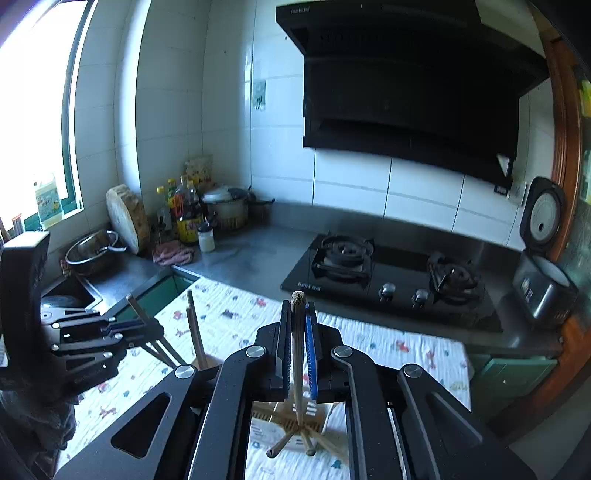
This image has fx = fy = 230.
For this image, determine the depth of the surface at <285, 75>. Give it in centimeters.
79.2 centimeters.
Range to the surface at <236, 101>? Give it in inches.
36.5 inches.
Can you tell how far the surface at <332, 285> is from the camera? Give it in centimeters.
69.5 centimeters.
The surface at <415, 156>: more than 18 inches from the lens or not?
Yes.
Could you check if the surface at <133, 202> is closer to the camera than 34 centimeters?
No.
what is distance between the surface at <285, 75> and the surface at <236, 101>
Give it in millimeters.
285 millimeters.
